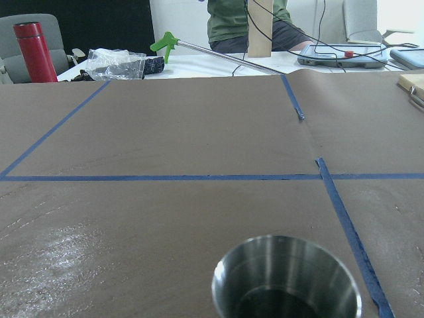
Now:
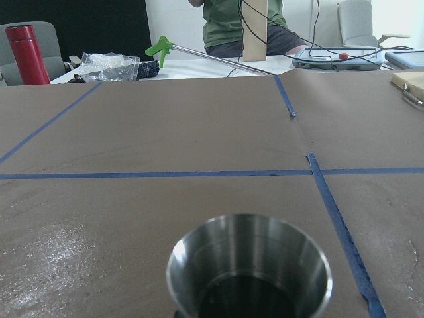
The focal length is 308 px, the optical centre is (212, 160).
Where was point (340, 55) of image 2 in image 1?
[346, 52]
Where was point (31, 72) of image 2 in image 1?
[39, 69]
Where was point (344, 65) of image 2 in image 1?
[349, 63]
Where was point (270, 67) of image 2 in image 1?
[275, 64]
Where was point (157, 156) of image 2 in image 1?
[169, 158]
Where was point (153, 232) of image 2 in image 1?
[170, 236]
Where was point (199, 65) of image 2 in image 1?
[204, 61]
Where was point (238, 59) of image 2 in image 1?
[243, 55]
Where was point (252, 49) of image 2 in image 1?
[257, 45]
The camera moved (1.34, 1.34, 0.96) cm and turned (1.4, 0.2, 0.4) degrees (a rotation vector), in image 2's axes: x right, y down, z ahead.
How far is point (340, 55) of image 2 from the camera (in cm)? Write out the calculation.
In image 1: (346, 52)
Lens distortion: small
Corrected for the turn = (346, 52) rotated by (-1.4, -0.2, -0.4) degrees = (343, 60)
Disparity in y = 60 − 55 = 5 px, too small to triangulate
Estimated depth ≈ 104.9 cm
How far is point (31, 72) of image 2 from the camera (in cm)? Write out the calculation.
In image 1: (39, 69)
Lens distortion: small
Corrected for the turn = (39, 69) rotated by (-1.4, -0.2, -0.4) degrees = (38, 78)
Disparity in x = 38 − 31 = 7 px, too small to triangulate
Estimated depth ≈ 78.3 cm
